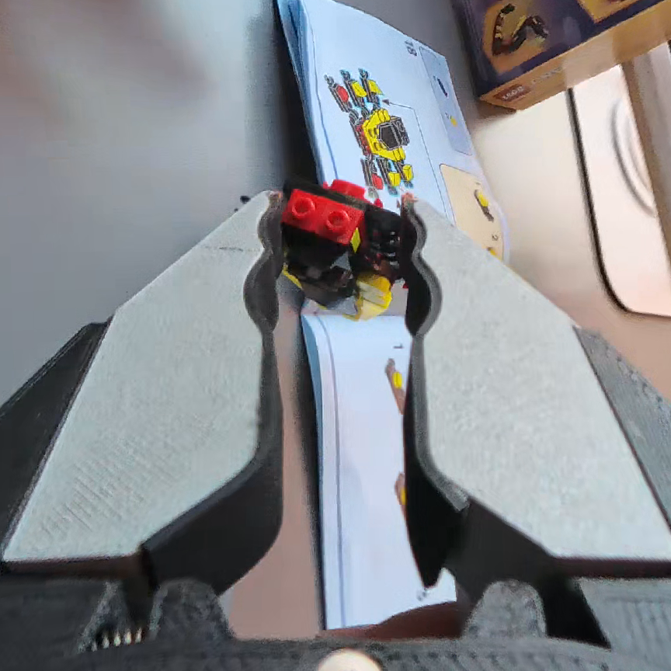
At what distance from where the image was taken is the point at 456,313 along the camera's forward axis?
3.84 inches

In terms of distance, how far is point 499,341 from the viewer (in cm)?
9.2

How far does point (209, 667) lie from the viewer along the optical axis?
5.5 centimetres

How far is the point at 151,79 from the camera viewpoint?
7.19 inches

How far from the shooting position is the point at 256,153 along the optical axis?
205 mm

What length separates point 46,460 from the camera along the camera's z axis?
76 millimetres
